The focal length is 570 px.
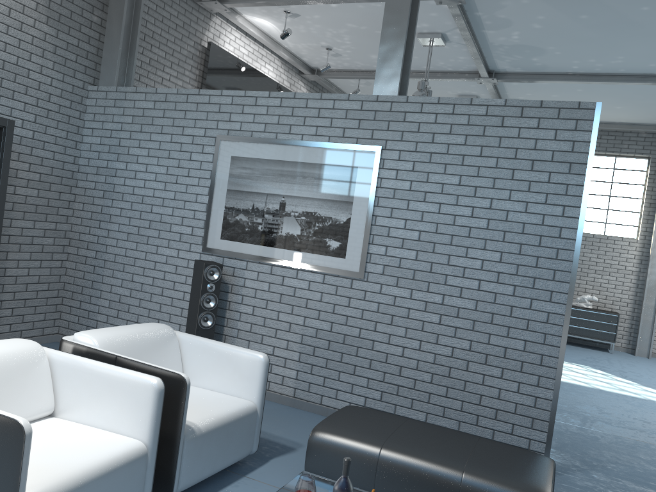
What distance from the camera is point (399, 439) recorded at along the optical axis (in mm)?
3121

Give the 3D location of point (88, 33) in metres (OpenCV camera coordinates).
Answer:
(-2.28, -2.01, 5.39)

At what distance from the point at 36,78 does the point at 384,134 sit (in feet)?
10.2

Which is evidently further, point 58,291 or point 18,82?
point 58,291

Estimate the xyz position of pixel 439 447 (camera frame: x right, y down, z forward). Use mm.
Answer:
(604, 1089, 3071)

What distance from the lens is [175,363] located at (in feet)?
11.4

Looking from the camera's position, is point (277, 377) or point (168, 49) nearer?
point (277, 377)

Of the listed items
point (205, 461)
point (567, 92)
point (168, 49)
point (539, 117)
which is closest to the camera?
point (205, 461)

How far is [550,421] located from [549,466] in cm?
78

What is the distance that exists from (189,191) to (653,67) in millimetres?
5973

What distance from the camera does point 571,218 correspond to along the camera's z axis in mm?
3759

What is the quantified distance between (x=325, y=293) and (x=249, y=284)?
0.69m

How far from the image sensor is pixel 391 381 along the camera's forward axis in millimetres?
4212

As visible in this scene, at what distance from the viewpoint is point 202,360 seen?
350 centimetres

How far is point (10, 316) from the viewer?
504 cm

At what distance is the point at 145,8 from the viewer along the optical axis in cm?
602

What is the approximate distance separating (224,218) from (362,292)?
137cm

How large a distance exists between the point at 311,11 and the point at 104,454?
5.81 meters

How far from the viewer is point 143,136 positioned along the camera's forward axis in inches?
205

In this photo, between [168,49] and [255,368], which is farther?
[168,49]

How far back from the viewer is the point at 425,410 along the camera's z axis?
411 cm

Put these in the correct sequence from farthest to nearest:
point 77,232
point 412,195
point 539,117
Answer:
point 77,232, point 412,195, point 539,117

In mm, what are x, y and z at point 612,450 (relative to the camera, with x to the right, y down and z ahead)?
(2267, 1628, 4534)
